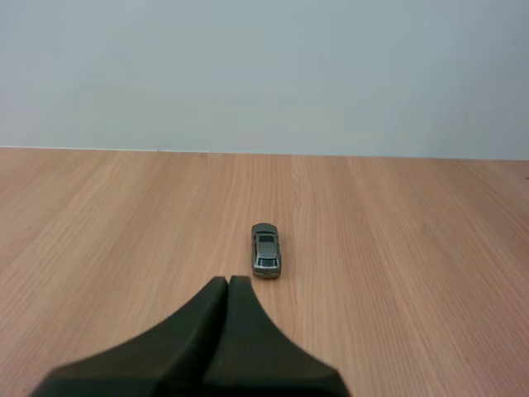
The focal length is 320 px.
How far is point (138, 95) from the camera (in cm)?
44.0
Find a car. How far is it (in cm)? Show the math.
Position in the image: (265, 236)
Opposite edges: (252, 251), (279, 251)
Span in pixels = 279 - 252 = 27 px
Actual span ≈ 2.5 cm
Distance from the camera = focal length × actual span / span in pixels = 320 × 2.5 / 27 = 29.6 cm
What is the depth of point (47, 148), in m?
0.49
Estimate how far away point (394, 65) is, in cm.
40.9
